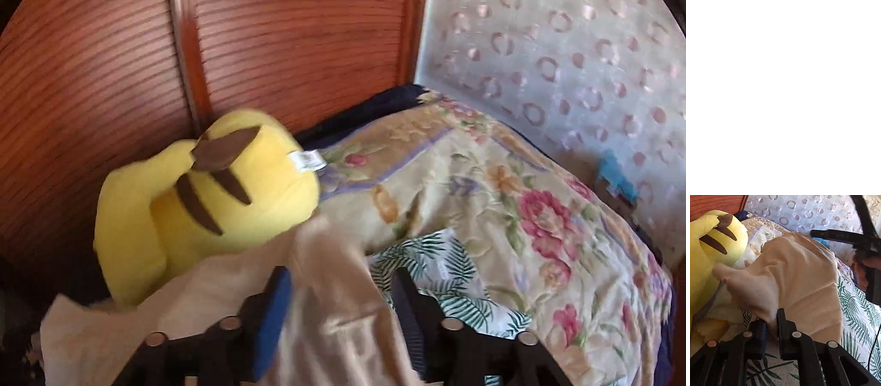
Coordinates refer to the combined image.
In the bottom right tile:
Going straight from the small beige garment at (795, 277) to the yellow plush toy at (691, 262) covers 20cm.
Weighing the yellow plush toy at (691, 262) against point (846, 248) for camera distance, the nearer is the yellow plush toy at (691, 262).
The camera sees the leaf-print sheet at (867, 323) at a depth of 25cm.
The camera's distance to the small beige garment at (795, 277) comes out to 15cm.
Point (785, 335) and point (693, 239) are 25cm apart.
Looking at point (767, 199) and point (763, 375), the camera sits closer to point (763, 375).
